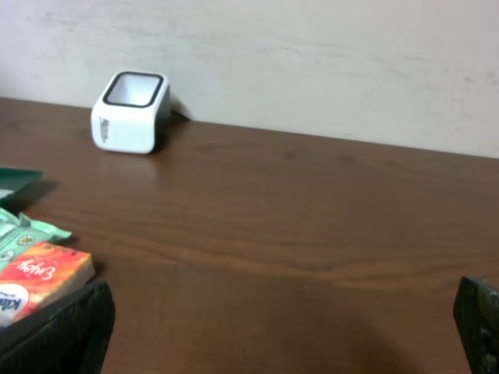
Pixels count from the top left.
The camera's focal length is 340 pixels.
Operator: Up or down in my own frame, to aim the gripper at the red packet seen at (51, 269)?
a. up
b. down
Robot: b. down
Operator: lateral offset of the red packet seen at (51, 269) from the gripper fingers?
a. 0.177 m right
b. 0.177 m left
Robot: b. 0.177 m left
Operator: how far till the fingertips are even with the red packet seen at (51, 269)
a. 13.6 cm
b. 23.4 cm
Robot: a. 13.6 cm
